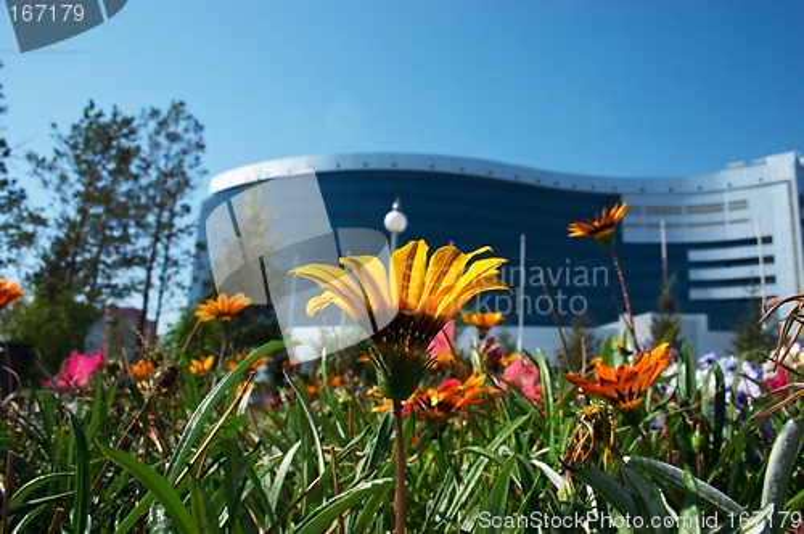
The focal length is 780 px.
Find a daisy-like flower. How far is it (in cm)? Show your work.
Position in the image: (402, 303)
Opposite edges: (307, 314), (496, 277)
Apparent span = sqrt((496 - 307)**2 + (314 - 277)**2) = 193 px
Physical span ~ 7.6 cm
Depth = focal length * physical span / apparent span = 780 * 7.6 / 193 = 30.7 cm
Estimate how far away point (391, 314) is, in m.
0.310
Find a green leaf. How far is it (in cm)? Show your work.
Position in the image: (211, 409)
Opposite edges: (166, 478), (270, 341)
Apparent span = sqrt((270 - 166)**2 + (478 - 341)**2) = 172 px
Physical span ~ 7.0 cm
Depth = focal length * physical span / apparent span = 780 * 7.0 / 172 = 31.7 cm
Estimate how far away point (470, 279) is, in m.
0.309
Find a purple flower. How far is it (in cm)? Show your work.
Position in the image: (76, 372)
Opposite edges: (45, 386), (102, 353)
Apparent span = sqrt((102 - 45)**2 + (386 - 353)**2) = 66 px
Physical span ~ 5.1 cm
Depth = focal length * physical span / apparent span = 780 * 5.1 / 66 = 60.3 cm
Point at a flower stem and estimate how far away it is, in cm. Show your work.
Position in the image: (626, 298)
Opposite edges: (613, 248), (637, 349)
Apparent span = sqrt((637 - 613)**2 + (349 - 248)**2) = 104 px
Physical span ~ 6.7 cm
Depth = focal length * physical span / apparent span = 780 * 6.7 / 104 = 50.2 cm
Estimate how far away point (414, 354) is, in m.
0.308
